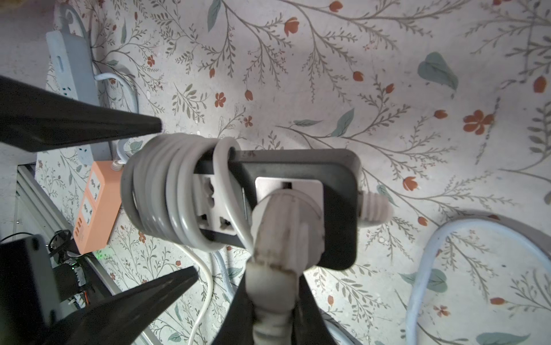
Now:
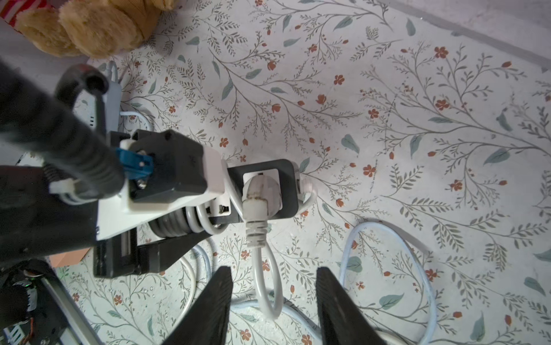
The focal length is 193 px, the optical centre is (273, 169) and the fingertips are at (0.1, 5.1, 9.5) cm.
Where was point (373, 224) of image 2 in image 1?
[478, 223]
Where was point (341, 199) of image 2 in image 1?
[412, 178]
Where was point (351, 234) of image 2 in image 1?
[434, 239]
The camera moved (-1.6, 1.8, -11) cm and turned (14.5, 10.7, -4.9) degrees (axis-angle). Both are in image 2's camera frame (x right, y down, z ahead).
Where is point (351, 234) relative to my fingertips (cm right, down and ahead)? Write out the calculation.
Match in image 1: (434, 239)
Lens distortion: small
Without the rotation = (434, 239) rotated by (-14.5, -10.7, 4.9) degrees = (389, 300)
Disparity in y = 300 - 234 = 66 px
Pixels from centre = 300 - 169 = 131 px
Depth = (focal length · move down - pixels from centre · move ahead) / disparity = (193 · 1.8 - 131 · (-11)) / 66 = (347.4 - (-1441)) / 66 = 1788.4 / 66 = 27.1 cm
Right of the camera ≈ 11.0 cm
Down from the camera ≈ 8.6 cm
From the fingertips = (right, down, depth) - fingertips = (11.0, 8.6, 27.1) - (0.1, 5.1, 9.5) = (10.9, 3.5, 17.6) cm
Between the fingers? no
